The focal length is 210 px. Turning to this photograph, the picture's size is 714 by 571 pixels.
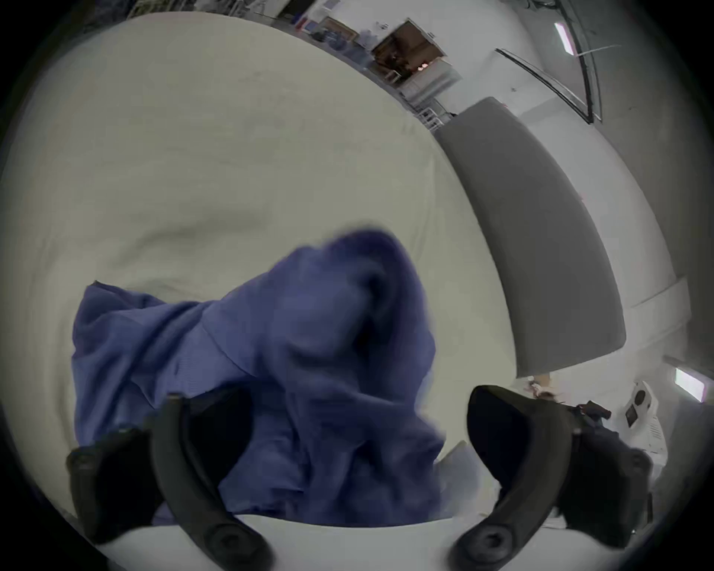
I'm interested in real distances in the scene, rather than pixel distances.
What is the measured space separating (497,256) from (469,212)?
0.747 feet

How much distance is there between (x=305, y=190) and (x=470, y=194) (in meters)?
0.977

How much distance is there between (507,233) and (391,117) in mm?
662

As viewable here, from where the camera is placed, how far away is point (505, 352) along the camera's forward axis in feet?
1.829

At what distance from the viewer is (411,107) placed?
436.9cm

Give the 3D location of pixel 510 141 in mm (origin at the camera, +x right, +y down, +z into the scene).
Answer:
(758, -717, 706)

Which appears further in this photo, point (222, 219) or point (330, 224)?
point (330, 224)

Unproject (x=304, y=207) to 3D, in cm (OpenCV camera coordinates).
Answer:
(-5.7, -8.3, 21.1)

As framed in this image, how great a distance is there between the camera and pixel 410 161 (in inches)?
19.47

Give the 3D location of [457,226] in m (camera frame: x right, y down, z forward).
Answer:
(0.296, -0.175, 0.563)

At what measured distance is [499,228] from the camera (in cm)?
77.5

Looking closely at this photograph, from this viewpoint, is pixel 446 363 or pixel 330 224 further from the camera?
pixel 446 363

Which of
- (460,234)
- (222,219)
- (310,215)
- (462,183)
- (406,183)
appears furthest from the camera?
(462,183)

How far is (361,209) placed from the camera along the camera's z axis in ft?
0.904

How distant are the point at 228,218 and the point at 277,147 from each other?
0.128m

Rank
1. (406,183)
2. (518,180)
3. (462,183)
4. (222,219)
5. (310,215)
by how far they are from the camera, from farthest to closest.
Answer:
(462,183)
(518,180)
(406,183)
(310,215)
(222,219)

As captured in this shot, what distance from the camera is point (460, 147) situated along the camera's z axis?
0.938 metres

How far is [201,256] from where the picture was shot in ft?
0.431

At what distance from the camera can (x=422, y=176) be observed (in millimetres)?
510

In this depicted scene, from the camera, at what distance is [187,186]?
0.132 meters

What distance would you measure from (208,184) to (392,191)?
0.301m

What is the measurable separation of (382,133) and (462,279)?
418 mm
